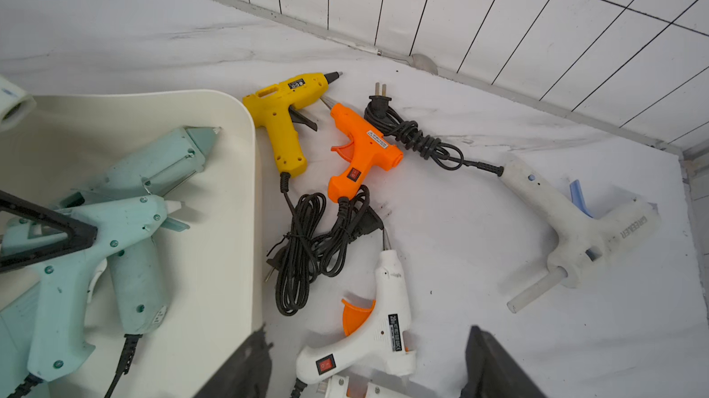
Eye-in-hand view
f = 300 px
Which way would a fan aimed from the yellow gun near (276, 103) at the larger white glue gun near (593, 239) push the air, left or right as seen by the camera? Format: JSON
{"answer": "right"}
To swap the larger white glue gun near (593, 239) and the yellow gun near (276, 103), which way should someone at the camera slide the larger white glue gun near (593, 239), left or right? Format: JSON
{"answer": "left"}
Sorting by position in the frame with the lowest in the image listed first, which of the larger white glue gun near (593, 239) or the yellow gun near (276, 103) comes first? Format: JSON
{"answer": "the larger white glue gun"}
